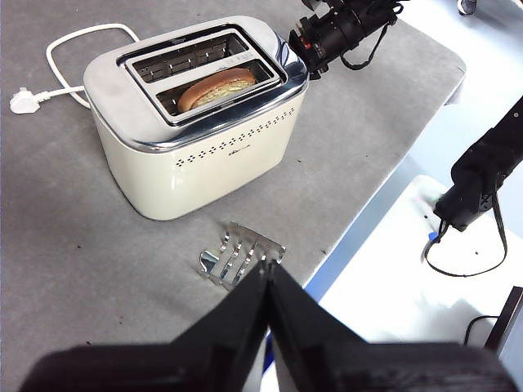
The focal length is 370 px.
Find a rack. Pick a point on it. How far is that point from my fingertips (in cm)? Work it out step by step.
Where the fingertips would meet: at (270, 285), depth ≈ 12.3 cm
Rack: at (240, 257), depth ≈ 51.2 cm
Ahead = object depth − fingertip depth = 51.2 − 12.3 = 38.9 cm
Right of the fingertips ≈ -3.8 cm
Down from the fingertips ≈ 5.5 cm
Straight-line distance = √(ahead² + right² + down²) = √(38.9² + (-3.8)² + 5.5²) = 39.5 cm
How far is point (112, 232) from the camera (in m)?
0.502
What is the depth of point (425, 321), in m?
0.519
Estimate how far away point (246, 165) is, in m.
0.499
